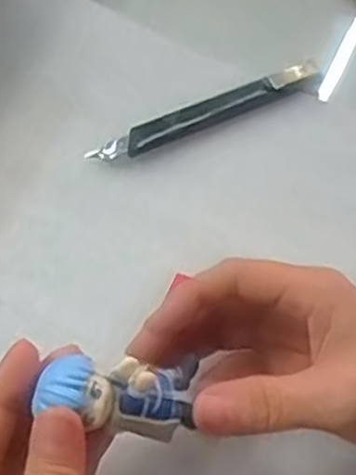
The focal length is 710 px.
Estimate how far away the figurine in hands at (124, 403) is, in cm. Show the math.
Edge pixels: (32, 390), (191, 402)
Real span parallel to the image plane ≈ 6.0 cm
Span in the image = √((191 - 32)² + (402 - 390)²) = 159 px
Distance from the camera = focal length · real span / span in the image = 710 · 6.0 / 159 = 26.8 cm
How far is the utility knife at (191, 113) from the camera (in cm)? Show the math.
Edge pixels: (86, 159), (317, 68)
Real span parallel to the image plane ≈ 14.2 cm
Span in the image = √((317 - 86)² + (159 - 68)²) = 248 px
Distance from the camera = focal length · real span / span in the image = 710 · 14.2 / 248 = 40.7 cm
